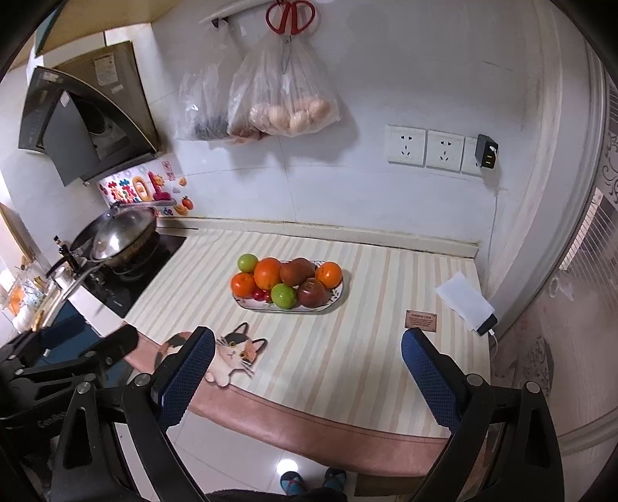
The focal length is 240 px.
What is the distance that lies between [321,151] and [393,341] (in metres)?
0.463

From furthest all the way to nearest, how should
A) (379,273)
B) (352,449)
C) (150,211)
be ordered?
(150,211) → (379,273) → (352,449)

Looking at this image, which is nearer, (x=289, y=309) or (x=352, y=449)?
(x=352, y=449)

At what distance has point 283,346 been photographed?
483mm

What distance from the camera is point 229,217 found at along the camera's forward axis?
0.802m

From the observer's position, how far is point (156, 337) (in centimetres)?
52.7

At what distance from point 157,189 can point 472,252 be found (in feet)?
3.785

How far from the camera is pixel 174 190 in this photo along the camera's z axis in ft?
2.579

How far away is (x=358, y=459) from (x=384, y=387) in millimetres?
148

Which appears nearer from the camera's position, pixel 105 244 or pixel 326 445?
pixel 326 445

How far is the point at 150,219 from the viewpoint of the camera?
697mm

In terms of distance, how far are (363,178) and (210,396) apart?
60.7 cm

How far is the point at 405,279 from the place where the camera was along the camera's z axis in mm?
567

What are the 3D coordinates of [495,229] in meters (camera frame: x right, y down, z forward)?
(0.509, -0.089, 0.495)

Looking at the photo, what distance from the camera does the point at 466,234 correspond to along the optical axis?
1.791 ft

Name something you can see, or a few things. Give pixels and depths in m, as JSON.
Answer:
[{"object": "small brown tag", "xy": [421, 321], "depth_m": 0.475}]

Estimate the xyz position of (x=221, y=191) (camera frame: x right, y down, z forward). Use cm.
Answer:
(-28.4, -23.2, 72.5)

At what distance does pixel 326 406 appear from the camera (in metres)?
0.378
